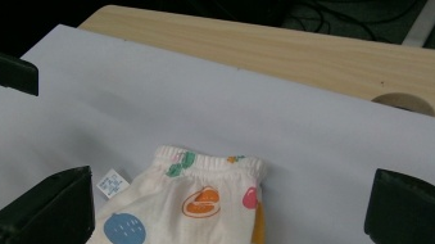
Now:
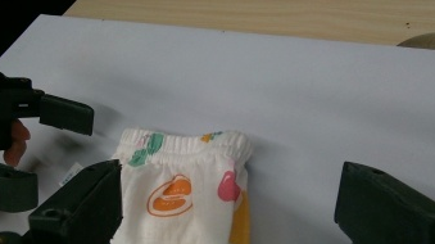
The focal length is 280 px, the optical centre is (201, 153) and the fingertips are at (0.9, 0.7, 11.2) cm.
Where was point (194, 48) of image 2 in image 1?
[213, 80]
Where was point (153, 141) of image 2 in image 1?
[186, 158]
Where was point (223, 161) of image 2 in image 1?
[247, 179]
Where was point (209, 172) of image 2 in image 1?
[236, 186]
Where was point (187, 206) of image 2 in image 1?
[216, 210]
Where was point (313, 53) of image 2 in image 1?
[312, 99]
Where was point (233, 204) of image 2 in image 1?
[255, 211]
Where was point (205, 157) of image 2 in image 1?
[232, 174]
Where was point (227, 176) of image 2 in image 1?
[251, 190]
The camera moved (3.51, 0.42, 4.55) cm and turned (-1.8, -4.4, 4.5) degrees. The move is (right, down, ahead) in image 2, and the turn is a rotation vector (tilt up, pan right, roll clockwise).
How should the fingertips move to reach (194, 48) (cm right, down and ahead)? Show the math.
In image 1: (213, 80)
Lens distortion: small
Corrected for the turn = (213, 80) rotated by (1.8, 4.4, -4.5) degrees = (229, 69)
Disparity in x = 229 - 194 = 35 px
Pixels from centre = 229 - 201 = 28 px
Depth = (focal length * move right - pixels from centre * move ahead) / disparity = (280 * 3.51 - 28 * 4.55) / 35 = (982.8 - 127.4) / 35 = 855.4 / 35 = 24.4 cm
Right of the camera = (x - centre x) * depth / focal length = (194 - 201) * 24.4 / 280 = -0.6 cm
Down from the camera = (y - centre y) * depth / focal length = (48 - 153) * 24.4 / 280 = -9.2 cm
Offset = (right, down, depth) - fingertips = (-0.6, -9.2, 24.4) - (0.9, 0.7, 11.2) = (-1.5, -9.9, 13.2) cm
If I closed now, would that point be between the fingertips? no
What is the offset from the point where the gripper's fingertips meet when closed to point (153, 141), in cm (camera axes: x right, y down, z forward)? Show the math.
In image 1: (186, 158)
Lens distortion: small
Corrected for the turn = (186, 158) rotated by (1.8, 4.4, -4.5) degrees = (208, 150)
Disparity in x = 208 - 153 = 55 px
Pixels from centre = 208 - 201 = 7 px
Depth = (focal length * move right - pixels from centre * move ahead) / disparity = (280 * 3.51 - 7 * 4.55) / 55 = (982.8 - 31.85) / 55 = 950.95 / 55 = 17.3 cm
Right of the camera = (x - centre x) * depth / focal length = (153 - 201) * 17.3 / 280 = -3.0 cm
Down from the camera = (y - centre y) * depth / focal length = (141 - 153) * 17.3 / 280 = -0.7 cm
Offset = (right, down, depth) - fingertips = (-3.0, -0.7, 17.3) - (0.9, 0.7, 11.2) = (-3.9, -1.4, 6.1) cm
If I closed now, would that point be between the fingertips? no
